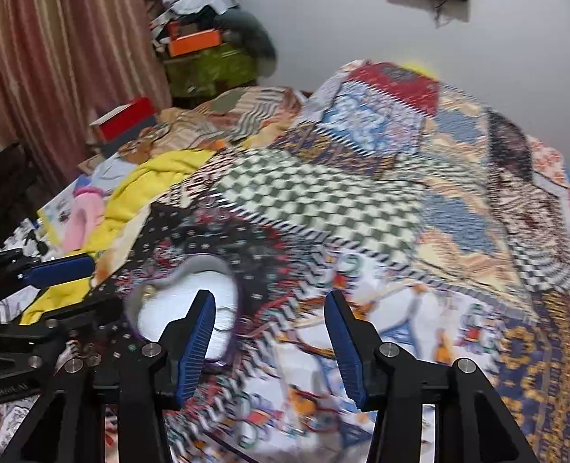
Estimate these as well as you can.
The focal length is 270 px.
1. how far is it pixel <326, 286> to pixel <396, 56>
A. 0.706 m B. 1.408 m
B. 1.408 m
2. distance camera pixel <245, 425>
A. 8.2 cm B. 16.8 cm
B. 16.8 cm
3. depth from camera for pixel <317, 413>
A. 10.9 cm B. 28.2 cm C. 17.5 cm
C. 17.5 cm
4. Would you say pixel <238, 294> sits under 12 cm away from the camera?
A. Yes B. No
B. No
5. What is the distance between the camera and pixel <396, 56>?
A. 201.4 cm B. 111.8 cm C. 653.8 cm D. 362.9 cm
B. 111.8 cm
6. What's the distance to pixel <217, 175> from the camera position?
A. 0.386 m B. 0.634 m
A. 0.386 m
